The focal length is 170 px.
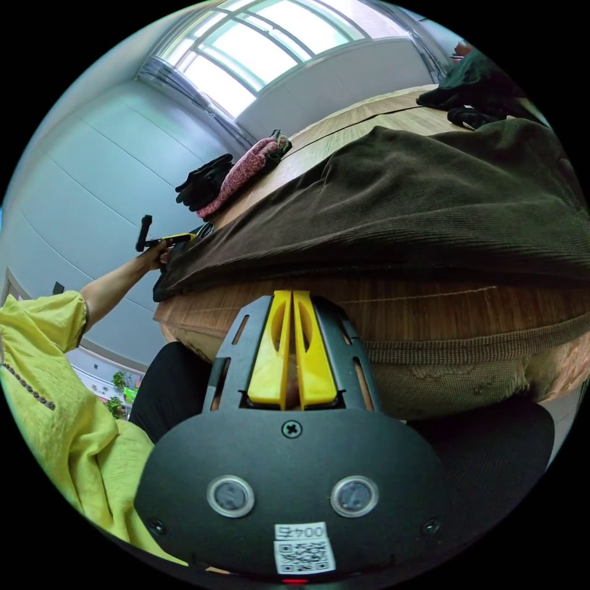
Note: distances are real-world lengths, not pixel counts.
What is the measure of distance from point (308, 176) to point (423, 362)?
0.349 meters

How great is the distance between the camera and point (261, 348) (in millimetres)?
78

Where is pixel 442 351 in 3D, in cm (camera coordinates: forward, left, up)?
(8.5, -9.6, -3.3)

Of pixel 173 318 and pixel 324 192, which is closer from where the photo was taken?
pixel 324 192

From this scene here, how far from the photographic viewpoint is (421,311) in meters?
0.105

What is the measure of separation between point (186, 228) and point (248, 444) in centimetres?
173.1

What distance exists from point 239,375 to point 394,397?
11.6cm

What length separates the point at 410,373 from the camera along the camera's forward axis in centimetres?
9.7

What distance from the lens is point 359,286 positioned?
0.478ft

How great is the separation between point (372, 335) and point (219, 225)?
75.8 cm

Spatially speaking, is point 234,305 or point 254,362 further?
point 234,305

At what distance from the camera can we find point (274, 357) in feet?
0.242

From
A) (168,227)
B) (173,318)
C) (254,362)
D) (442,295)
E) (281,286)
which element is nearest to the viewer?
(254,362)

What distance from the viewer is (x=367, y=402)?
0.192 ft

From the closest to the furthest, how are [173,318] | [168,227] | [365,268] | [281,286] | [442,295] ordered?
[442,295]
[365,268]
[281,286]
[173,318]
[168,227]

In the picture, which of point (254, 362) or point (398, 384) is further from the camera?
point (398, 384)

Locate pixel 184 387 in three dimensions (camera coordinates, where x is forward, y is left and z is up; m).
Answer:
(0.329, 0.271, -0.210)

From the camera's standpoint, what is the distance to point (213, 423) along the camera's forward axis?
0.044m

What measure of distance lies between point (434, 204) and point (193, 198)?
3.415 feet

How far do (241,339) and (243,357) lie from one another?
1.1cm

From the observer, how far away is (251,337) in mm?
82

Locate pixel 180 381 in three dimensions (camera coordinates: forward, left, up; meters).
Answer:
(0.338, 0.289, -0.200)

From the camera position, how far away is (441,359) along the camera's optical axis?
8.3 cm
